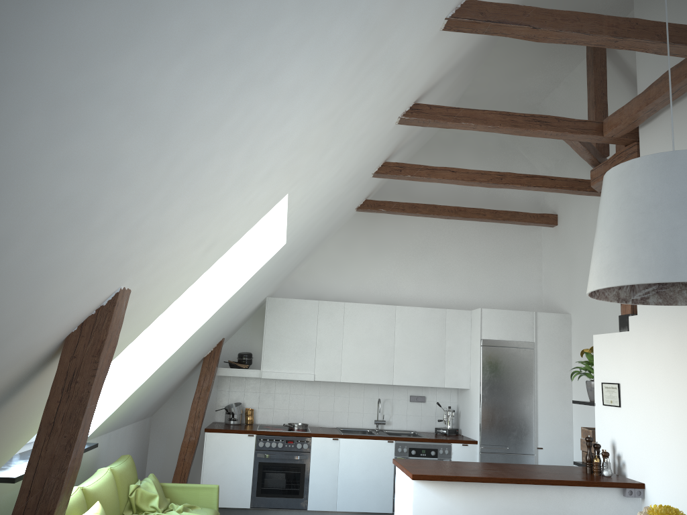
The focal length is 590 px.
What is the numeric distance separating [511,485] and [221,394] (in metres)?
3.84

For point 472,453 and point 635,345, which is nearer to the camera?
point 635,345

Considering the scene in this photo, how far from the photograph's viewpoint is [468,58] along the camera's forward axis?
5058 mm

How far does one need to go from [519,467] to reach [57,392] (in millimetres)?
3644

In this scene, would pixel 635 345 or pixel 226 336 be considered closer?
pixel 635 345

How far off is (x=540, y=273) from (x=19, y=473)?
626 cm

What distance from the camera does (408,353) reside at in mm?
6835

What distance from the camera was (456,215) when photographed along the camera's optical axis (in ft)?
23.7

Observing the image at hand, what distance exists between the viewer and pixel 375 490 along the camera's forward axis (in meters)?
6.26

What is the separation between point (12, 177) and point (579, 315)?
21.0 feet

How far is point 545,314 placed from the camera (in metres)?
6.79

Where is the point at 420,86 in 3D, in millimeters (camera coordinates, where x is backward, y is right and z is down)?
(-4270, 556, -1225)

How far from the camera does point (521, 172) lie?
789 cm

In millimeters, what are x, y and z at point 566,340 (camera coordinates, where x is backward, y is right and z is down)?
(-6763, 2536, 949)

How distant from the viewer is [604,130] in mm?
4629

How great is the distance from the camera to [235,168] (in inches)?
92.8

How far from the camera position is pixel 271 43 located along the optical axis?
173cm

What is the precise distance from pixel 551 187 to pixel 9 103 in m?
5.61

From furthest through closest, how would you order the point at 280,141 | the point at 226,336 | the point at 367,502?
the point at 226,336, the point at 367,502, the point at 280,141

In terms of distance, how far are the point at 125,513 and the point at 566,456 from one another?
462cm

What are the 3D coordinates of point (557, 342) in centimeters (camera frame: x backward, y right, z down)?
(-675, 242, 97)

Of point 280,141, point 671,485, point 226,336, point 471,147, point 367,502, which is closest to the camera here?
point 280,141
